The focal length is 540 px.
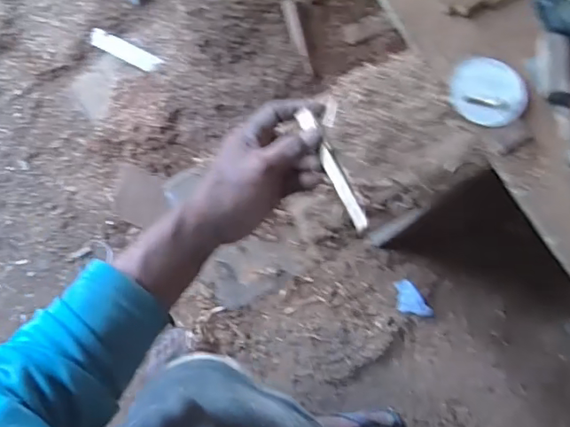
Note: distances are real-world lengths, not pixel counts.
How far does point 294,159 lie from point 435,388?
1.08m

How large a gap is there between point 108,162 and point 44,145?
18.6 centimetres

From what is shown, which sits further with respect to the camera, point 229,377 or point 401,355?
point 401,355

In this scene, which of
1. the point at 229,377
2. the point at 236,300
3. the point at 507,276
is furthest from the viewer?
the point at 507,276

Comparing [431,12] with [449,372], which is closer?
[431,12]

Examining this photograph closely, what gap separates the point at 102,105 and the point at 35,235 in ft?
1.26

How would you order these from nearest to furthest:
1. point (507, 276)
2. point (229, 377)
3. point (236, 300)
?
1. point (229, 377)
2. point (236, 300)
3. point (507, 276)

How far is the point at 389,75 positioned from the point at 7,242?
111.1 centimetres

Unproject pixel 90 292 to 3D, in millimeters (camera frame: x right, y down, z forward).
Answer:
(-149, 61, 407)

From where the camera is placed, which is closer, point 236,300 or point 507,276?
point 236,300

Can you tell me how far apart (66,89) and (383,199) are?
3.461 feet

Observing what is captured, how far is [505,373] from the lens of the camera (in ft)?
4.47

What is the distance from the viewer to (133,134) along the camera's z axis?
134.3 centimetres

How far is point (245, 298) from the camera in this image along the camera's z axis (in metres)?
0.71

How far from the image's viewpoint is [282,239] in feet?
2.39

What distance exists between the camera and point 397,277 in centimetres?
137.3

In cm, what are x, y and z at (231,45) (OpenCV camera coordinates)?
(-12.1, -38.1, 121.9)

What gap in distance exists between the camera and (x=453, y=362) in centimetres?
136.3

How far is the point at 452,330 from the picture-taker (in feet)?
4.50

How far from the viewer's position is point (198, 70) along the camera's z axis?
129.7cm

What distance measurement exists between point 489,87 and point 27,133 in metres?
1.18

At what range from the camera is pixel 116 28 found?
55.42 inches

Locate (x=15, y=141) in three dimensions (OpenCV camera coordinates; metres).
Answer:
(-0.726, -0.195, 1.421)
